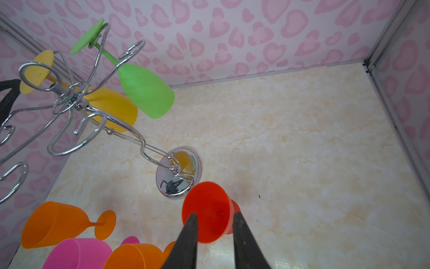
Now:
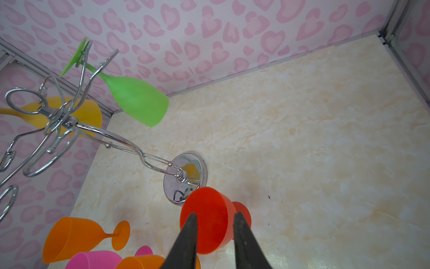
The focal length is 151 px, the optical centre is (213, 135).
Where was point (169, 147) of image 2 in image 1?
[163, 140]
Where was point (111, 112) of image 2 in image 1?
hidden
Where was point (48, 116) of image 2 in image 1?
[59, 95]
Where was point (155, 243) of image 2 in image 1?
[144, 234]
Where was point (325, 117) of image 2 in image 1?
[314, 129]
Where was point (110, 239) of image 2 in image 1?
[93, 228]
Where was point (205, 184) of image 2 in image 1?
[199, 180]
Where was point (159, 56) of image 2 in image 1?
[162, 47]
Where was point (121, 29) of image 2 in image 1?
[126, 12]
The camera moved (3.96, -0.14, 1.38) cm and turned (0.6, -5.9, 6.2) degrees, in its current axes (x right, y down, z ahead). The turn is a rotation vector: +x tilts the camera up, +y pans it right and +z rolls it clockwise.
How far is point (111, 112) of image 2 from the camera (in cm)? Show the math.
Match in image 1: hidden, so can't triangulate
Depth ≈ 88.0 cm
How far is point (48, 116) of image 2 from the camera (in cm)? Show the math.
Match in image 1: (59, 95)
Lens distortion: small
Corrected for the turn = (59, 95) rotated by (-0.6, 5.9, -6.2) degrees = (85, 115)
Shift in x = 85 − 48 = 37 px
Pixels from centre = 85 − 213 = -128 px
Depth = (focal length × move right − pixels from centre × move ahead) ÷ shift = (151 × 3.96 − (-128) × 1.38) ÷ 37 = (597.96 − (-176.64)) ÷ 37 = 774.6 ÷ 37 = 20.9 cm
